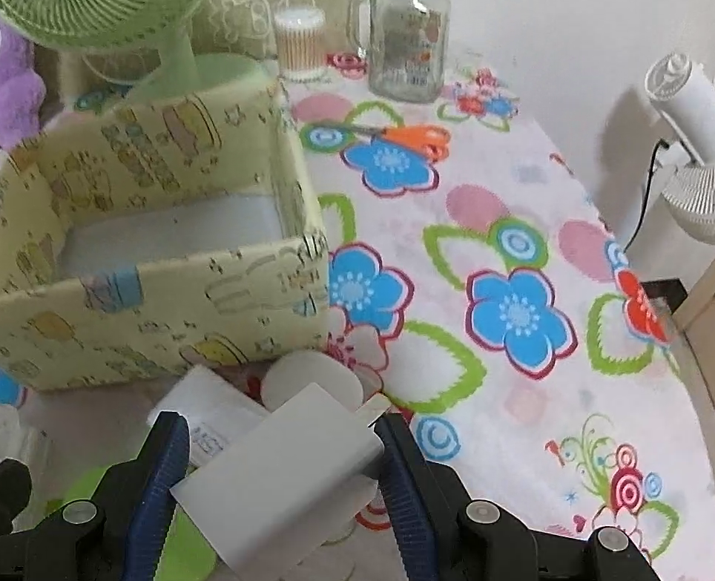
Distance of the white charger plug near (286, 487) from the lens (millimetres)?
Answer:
92 mm
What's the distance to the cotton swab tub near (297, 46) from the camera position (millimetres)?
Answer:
435 mm
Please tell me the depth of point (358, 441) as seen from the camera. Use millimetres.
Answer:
101 mm
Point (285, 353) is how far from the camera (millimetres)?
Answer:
256 mm
